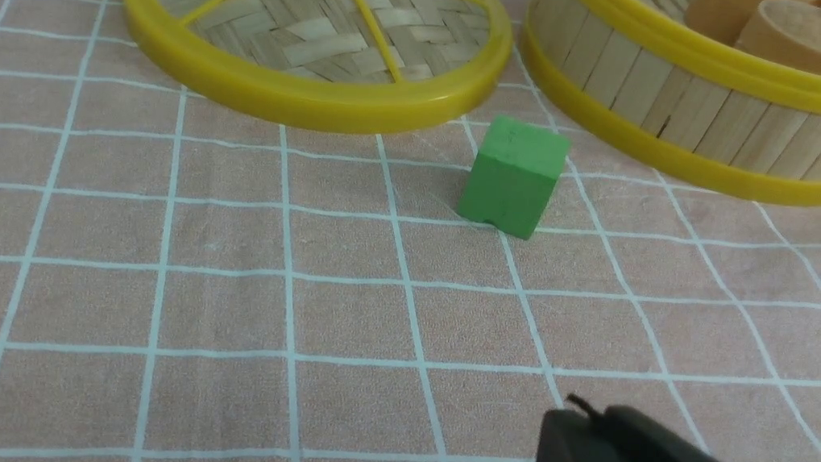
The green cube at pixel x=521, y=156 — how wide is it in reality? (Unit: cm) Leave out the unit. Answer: 3.4
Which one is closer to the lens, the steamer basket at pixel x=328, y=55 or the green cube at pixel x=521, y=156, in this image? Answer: green cube
